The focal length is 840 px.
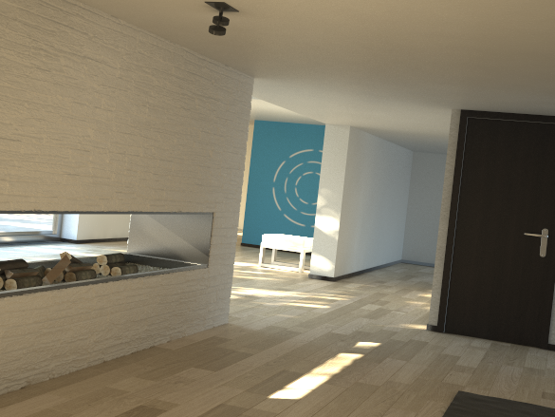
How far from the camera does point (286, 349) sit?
19.4ft

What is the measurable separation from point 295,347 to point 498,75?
2.33 meters

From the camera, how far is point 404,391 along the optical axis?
502 centimetres

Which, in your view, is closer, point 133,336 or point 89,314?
point 89,314

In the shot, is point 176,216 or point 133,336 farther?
point 176,216

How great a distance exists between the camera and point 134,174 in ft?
16.3

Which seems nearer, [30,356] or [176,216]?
[30,356]

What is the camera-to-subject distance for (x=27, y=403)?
3.91m

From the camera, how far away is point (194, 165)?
5770 millimetres

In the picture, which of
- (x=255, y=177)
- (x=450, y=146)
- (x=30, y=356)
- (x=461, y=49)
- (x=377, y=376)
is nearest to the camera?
(x=30, y=356)

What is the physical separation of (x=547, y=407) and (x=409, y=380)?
83 centimetres

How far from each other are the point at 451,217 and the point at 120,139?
11.7 ft

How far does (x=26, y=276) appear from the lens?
4.55 metres

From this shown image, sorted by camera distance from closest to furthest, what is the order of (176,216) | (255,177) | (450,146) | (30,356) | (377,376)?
(30,356)
(377,376)
(176,216)
(450,146)
(255,177)

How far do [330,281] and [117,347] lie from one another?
18.8 feet

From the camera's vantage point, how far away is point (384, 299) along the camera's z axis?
9.31 metres

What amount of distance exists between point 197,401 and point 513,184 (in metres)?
4.00

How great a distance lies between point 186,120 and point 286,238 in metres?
5.84

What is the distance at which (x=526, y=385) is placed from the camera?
5602mm

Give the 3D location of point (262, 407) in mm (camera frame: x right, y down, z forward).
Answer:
(-78, 1013, 4300)

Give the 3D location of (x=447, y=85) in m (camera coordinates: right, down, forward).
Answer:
(1.19, -0.86, 5.90)

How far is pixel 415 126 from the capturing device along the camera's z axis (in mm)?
9626

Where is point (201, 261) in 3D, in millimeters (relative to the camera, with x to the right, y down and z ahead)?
(-562, 392, 6212)
